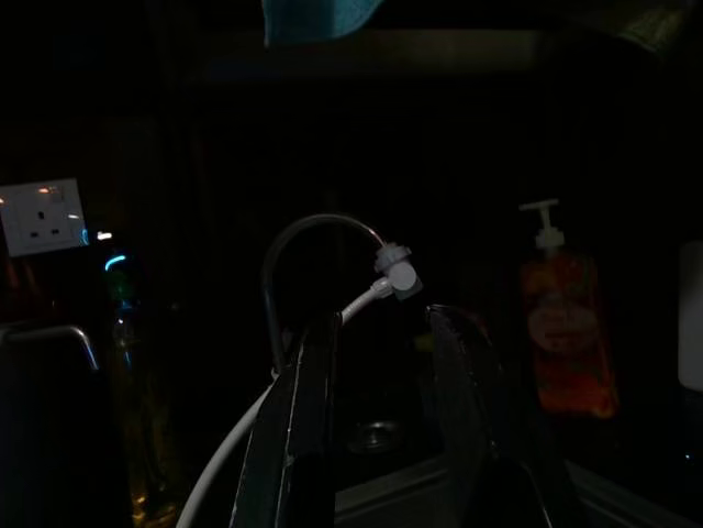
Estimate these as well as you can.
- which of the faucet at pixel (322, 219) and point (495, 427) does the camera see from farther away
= faucet at pixel (322, 219)
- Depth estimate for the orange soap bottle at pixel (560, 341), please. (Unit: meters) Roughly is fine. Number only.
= 0.54
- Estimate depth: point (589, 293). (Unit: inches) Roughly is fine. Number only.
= 21
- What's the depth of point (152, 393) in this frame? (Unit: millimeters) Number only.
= 468
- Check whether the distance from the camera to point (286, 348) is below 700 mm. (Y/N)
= Y.
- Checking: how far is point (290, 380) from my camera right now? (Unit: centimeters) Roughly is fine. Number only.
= 8
